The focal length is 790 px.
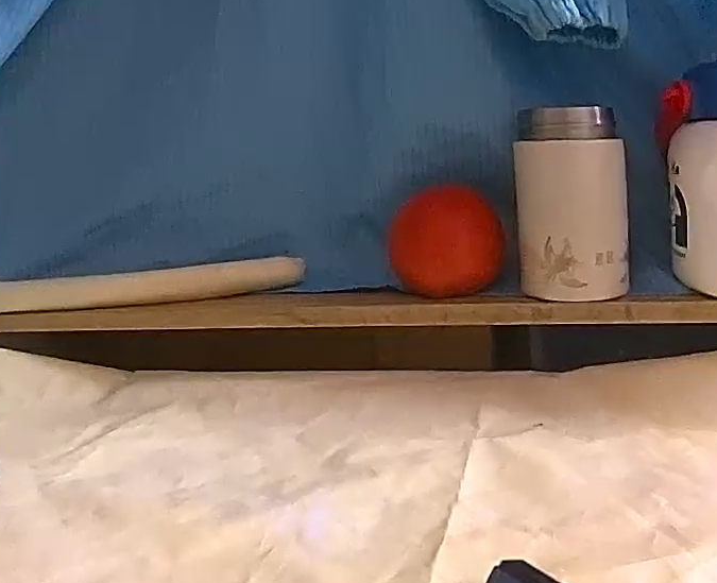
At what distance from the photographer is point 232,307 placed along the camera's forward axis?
0.49 meters

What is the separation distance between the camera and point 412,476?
359mm

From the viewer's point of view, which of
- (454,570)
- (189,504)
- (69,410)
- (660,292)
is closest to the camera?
(454,570)

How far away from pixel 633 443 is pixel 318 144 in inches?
11.16

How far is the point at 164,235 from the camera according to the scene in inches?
22.12

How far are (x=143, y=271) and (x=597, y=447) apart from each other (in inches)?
13.59

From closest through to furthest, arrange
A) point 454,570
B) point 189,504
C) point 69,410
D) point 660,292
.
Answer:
point 454,570, point 189,504, point 660,292, point 69,410

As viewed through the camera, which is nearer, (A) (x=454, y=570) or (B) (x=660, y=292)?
(A) (x=454, y=570)

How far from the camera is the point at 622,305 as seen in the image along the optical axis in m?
0.44

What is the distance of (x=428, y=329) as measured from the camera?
0.49 meters

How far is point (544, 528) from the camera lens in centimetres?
29.6

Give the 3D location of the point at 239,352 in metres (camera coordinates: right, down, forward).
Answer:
(-0.079, 0.040, 0.519)

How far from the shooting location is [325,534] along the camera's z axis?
301mm

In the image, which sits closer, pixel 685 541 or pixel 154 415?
pixel 685 541

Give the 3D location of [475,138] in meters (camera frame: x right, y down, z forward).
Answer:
(0.075, -0.096, 0.490)

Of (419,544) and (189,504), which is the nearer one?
(419,544)

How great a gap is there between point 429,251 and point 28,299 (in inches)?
10.95

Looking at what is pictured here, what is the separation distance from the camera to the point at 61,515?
322mm

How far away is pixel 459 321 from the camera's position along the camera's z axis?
0.46 metres

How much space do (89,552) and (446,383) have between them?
0.25m

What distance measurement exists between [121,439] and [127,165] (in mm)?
216

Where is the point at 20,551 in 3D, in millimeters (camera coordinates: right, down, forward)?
(-134, 104, 285)

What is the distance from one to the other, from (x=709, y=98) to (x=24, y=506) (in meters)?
0.42
